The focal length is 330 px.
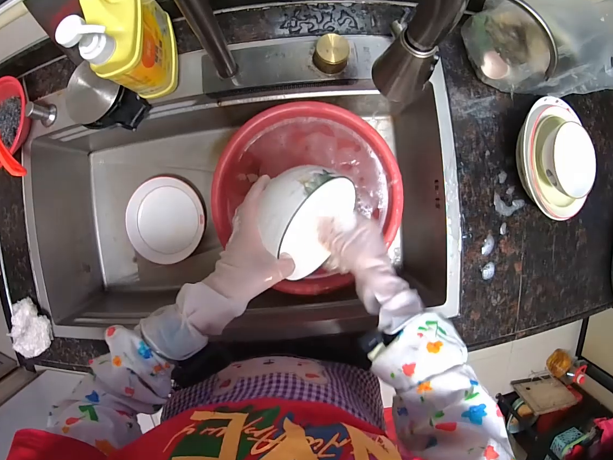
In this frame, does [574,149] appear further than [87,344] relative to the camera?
No

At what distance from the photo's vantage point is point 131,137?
2.059 feet

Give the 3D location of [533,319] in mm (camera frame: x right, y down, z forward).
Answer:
(426, 164, 498)

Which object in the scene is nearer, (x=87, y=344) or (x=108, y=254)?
(x=87, y=344)

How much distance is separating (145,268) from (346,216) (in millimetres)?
465

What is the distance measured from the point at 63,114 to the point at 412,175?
643mm

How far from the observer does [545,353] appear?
49.56 inches

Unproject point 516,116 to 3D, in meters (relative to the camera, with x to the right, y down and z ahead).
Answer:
(0.357, -0.193, 0.456)

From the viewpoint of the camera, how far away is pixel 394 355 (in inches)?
14.41

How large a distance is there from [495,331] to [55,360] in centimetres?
83.3

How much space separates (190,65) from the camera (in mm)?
437

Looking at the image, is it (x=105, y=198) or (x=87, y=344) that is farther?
(x=105, y=198)

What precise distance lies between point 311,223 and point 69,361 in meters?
0.53

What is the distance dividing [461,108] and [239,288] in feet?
1.37

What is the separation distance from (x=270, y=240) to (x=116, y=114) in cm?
31.7

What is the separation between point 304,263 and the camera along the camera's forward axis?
0.46m

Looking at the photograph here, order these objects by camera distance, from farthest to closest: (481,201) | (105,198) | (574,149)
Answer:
(105,198)
(481,201)
(574,149)

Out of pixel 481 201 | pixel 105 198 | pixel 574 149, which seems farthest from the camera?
pixel 105 198

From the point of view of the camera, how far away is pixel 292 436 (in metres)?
0.21

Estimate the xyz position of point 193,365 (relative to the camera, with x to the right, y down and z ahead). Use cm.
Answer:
(-13.0, 15.8, 34.8)

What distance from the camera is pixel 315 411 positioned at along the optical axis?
270mm

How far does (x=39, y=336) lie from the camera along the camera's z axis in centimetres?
44.5

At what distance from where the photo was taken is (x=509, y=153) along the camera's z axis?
46.5 cm
